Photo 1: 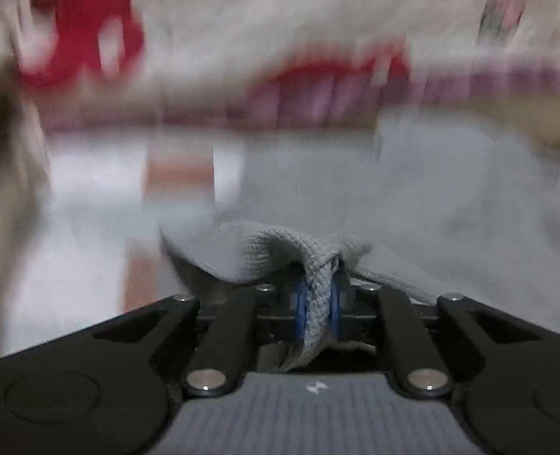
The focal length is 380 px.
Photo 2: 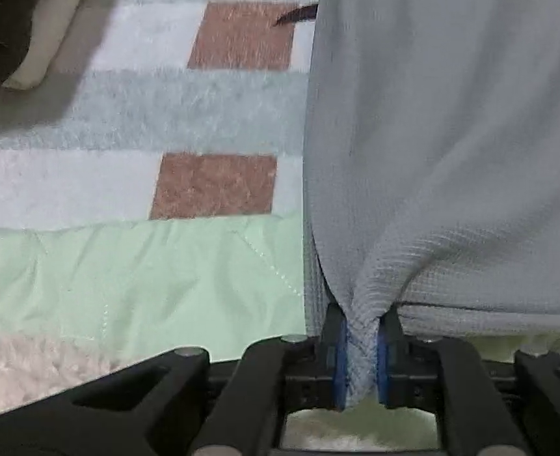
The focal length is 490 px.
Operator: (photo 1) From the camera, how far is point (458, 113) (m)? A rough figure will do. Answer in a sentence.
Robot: It's roughly 0.44 m from the lens.
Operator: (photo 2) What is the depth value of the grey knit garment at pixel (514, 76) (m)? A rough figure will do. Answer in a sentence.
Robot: The grey knit garment at pixel (514, 76) sits about 0.25 m away.
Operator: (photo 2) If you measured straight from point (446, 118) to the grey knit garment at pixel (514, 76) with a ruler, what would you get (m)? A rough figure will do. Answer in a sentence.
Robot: They're about 0.06 m apart.
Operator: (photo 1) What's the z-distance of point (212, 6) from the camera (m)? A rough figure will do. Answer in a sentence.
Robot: I'd say 0.33 m.
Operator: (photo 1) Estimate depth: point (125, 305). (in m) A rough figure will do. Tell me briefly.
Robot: About 0.24 m.
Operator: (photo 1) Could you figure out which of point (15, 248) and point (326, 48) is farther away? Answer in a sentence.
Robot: I think point (326, 48).
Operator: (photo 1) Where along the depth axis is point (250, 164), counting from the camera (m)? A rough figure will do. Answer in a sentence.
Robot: It's roughly 0.38 m from the lens.
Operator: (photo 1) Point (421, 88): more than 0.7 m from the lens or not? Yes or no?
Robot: no
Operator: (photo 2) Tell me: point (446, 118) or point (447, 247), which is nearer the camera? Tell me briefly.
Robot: point (447, 247)
